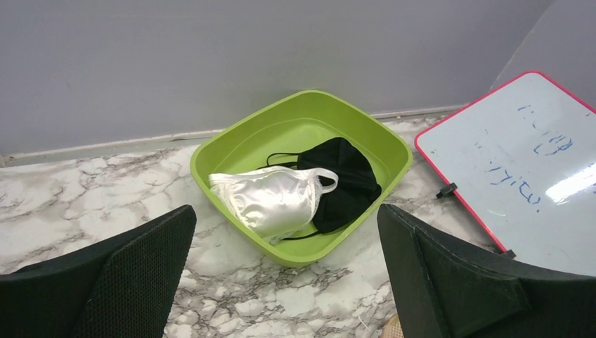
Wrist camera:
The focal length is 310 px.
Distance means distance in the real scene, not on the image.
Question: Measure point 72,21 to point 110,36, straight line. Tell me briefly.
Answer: About 2 in apart.

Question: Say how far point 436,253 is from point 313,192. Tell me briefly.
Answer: Approximately 16 in.

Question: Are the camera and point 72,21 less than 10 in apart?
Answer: no

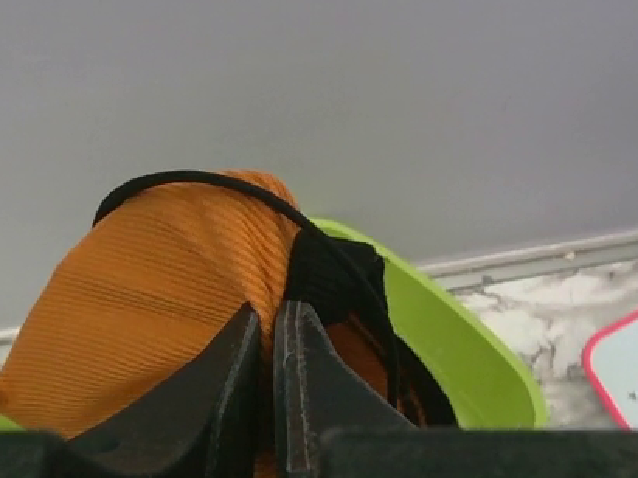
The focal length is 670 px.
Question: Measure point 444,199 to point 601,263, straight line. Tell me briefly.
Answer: About 7 in apart.

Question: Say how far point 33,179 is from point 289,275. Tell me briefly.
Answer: Approximately 16 in.

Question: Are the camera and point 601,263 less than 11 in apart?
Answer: no

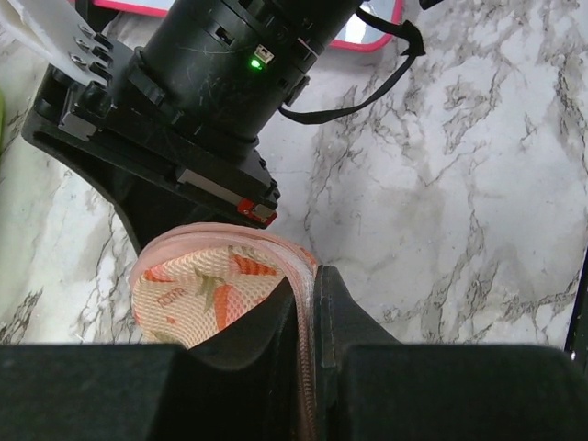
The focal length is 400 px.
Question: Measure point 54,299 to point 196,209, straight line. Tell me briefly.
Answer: About 8 in apart.

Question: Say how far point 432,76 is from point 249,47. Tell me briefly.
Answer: Approximately 9 in.

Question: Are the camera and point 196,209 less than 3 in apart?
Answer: no

